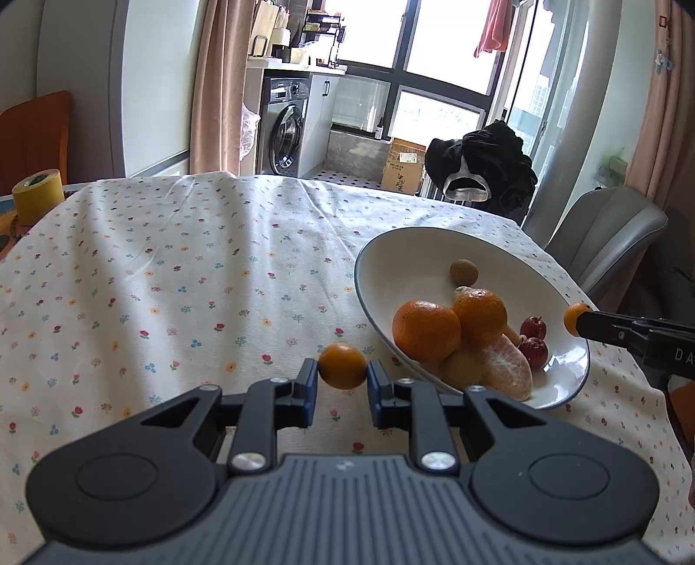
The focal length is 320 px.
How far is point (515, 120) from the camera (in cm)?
167.4
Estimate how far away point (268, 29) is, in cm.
121.1
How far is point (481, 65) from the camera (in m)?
1.972
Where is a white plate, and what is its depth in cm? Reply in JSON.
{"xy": [404, 265], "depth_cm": 27.8}
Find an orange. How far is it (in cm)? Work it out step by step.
Pixel: (425, 330)
Opposite edges: (426, 301), (426, 361)
Apparent size = 361 − 301 = 60 px
Physical size ≈ 3.6 cm
Depth = focal length × physical size / apparent size = 320 × 3.6 / 60 = 19.2 cm
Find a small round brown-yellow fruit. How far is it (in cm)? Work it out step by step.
Pixel: (341, 363)
Opposite edges: (342, 343), (342, 389)
Apparent size = 389 − 343 = 46 px
Physical size ≈ 2.1 cm
Depth = focal length × physical size / apparent size = 320 × 2.1 / 46 = 14.6 cm
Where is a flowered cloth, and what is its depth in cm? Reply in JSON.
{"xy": [146, 291], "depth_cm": 21.9}
